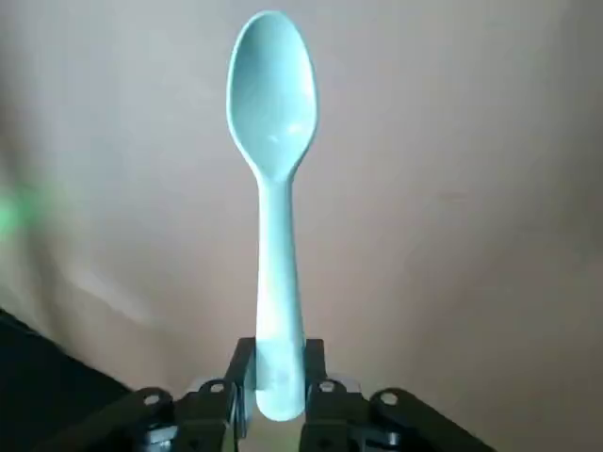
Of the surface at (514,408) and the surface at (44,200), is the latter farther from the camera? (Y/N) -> Y.
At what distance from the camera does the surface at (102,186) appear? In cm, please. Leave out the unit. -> 46
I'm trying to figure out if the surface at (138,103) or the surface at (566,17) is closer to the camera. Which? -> surface at (566,17)
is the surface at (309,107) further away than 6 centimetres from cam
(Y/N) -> Y.
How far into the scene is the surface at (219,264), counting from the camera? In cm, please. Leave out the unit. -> 44
